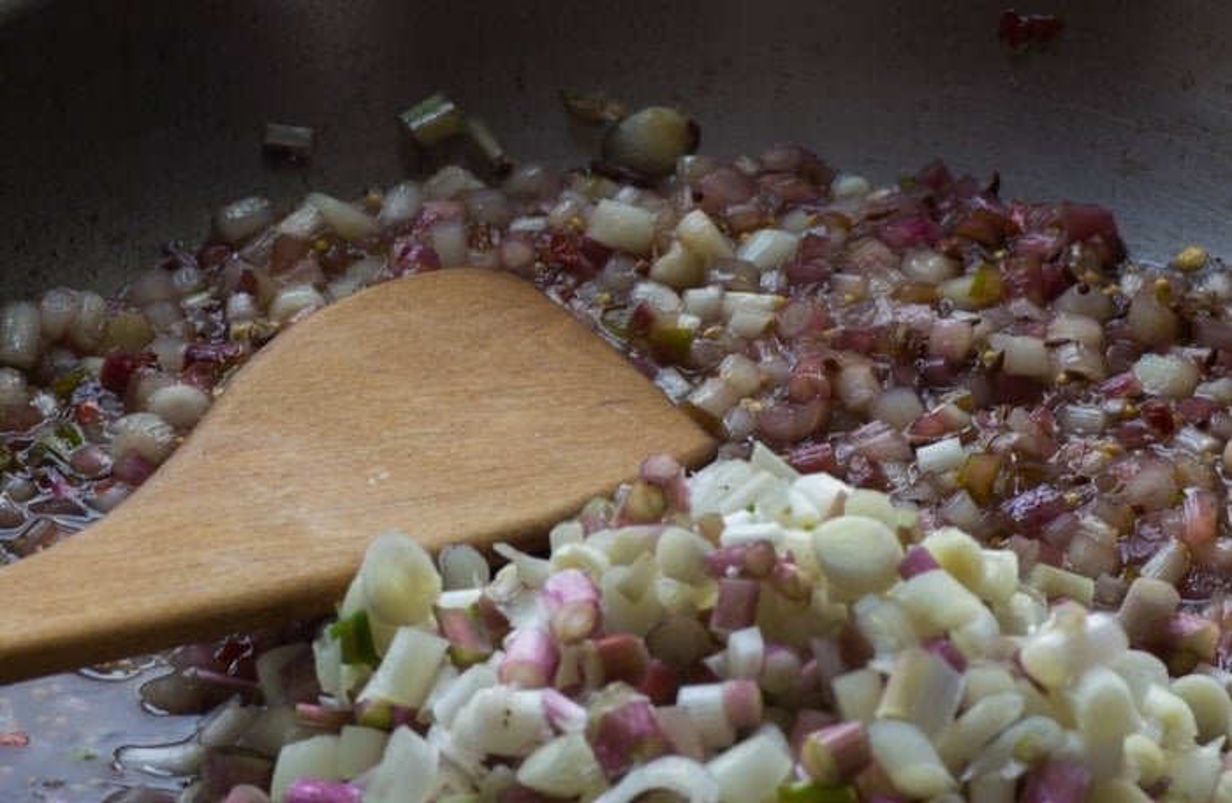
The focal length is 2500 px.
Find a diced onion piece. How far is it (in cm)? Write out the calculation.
Pixel: (858, 553)
Edge pixels: (814, 534), (896, 571)
Span in the image = sqrt((896 - 814)^2 + (571 - 534)^2) = 90 px
True span ≈ 1.0 cm
Depth = focal length * true span / span in the image = 2500 * 1.0 / 90 = 27.8 cm
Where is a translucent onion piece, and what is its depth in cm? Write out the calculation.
Pixel: (400, 580)
Edge pixels: (384, 534), (414, 622)
Span in the image = sqrt((414 - 384)^2 + (622 - 534)^2) = 93 px
True span ≈ 1.1 cm
Depth = focal length * true span / span in the image = 2500 * 1.1 / 93 = 29.6 cm
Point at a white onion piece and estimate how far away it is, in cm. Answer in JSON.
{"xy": [562, 768], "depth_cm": 27.4}
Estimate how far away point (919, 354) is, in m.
0.377
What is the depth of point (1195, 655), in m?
0.328
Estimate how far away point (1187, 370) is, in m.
0.375
